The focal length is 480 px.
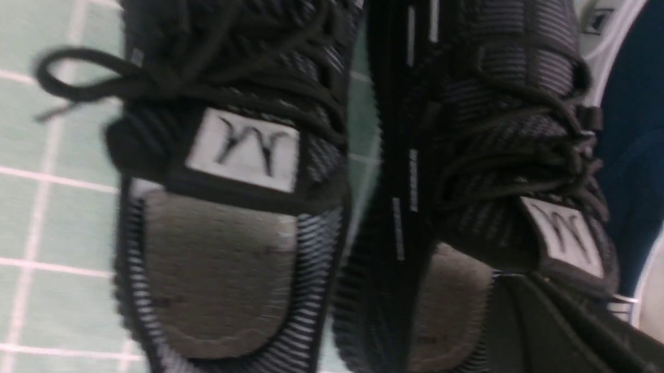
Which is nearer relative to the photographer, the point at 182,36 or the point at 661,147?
the point at 182,36

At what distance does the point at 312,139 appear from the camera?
0.452 ft

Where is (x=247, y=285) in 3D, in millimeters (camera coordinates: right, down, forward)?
(-36, 42, 206)

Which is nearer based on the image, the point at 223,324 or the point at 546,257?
the point at 546,257

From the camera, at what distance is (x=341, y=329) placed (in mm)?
249

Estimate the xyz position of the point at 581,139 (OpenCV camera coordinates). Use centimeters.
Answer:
(9.7, -1.8, 18.9)

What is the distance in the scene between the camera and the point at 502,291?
108 mm

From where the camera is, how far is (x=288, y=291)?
0.21 m

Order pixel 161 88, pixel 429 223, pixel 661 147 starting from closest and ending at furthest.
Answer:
pixel 161 88 → pixel 429 223 → pixel 661 147

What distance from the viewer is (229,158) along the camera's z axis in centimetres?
11.8

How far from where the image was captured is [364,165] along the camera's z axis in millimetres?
256

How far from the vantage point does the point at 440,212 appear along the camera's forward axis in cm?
17.6

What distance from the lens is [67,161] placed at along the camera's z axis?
0.720 feet

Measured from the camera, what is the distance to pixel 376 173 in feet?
0.85

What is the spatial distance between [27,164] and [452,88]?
0.19m

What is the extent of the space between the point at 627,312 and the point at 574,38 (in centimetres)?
13.5

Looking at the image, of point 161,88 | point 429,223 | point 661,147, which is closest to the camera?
point 161,88

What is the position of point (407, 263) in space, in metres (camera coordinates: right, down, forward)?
(0.030, 0.031, 0.194)

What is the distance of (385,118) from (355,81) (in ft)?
0.10

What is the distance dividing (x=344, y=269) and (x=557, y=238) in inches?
4.85

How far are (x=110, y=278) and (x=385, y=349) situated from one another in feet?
0.44

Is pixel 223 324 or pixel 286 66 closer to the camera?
pixel 286 66

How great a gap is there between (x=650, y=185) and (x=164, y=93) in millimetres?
233
